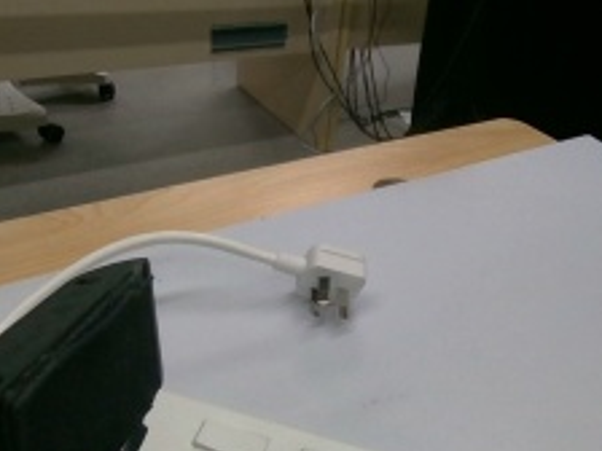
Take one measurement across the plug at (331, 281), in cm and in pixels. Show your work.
Real span ≈ 3.4 cm
Opposite edges: (303, 269), (355, 292)
Span in the image = √((355 - 303)² + (292 - 269)²) = 57 px
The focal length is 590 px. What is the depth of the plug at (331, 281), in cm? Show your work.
Depth = focal length × real span / span in the image = 590 × 3.4 / 57 = 35.2 cm
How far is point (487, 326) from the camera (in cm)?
36.2
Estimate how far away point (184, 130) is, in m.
1.876
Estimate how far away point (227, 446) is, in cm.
24.1
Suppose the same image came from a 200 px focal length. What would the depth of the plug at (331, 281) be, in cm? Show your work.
Depth = focal length × real span / span in the image = 200 × 3.4 / 57 = 11.9 cm
